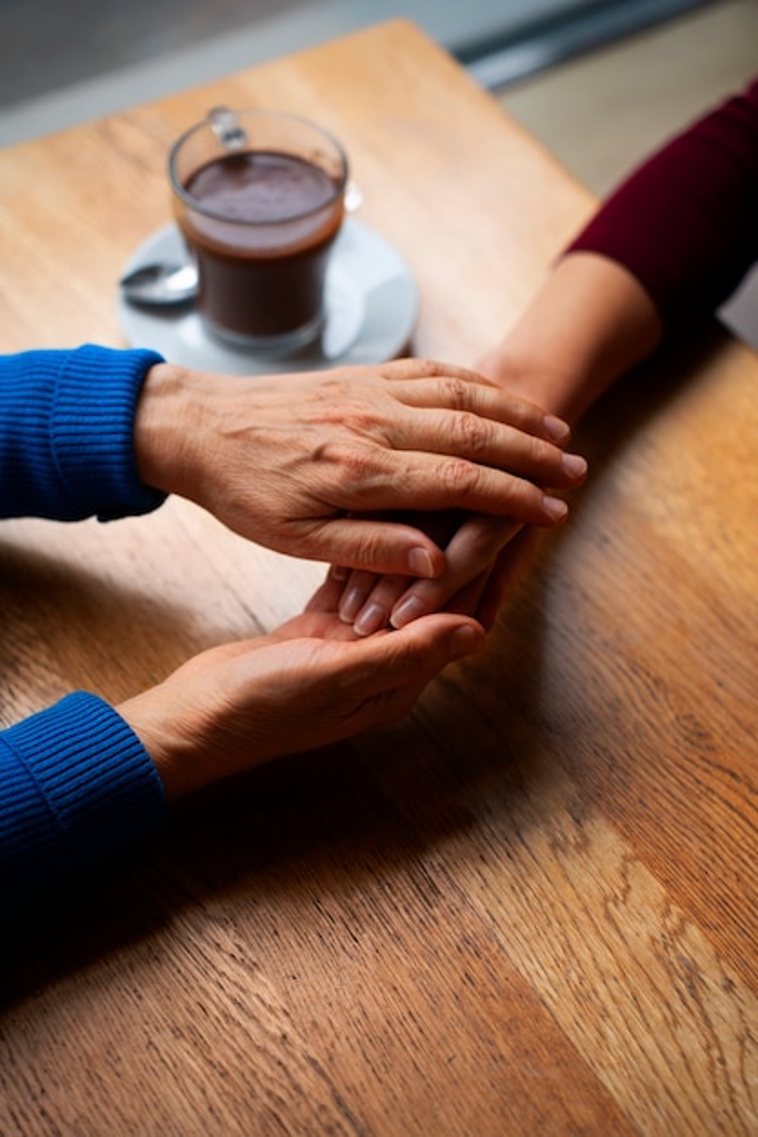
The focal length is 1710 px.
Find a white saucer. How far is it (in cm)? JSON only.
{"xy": [348, 309], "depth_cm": 80.9}
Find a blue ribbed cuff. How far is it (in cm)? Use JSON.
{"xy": [102, 431], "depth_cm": 70.4}
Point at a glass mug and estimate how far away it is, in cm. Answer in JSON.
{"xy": [259, 222], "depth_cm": 74.3}
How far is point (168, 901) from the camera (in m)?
0.63
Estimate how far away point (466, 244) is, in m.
0.84
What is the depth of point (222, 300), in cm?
77.5
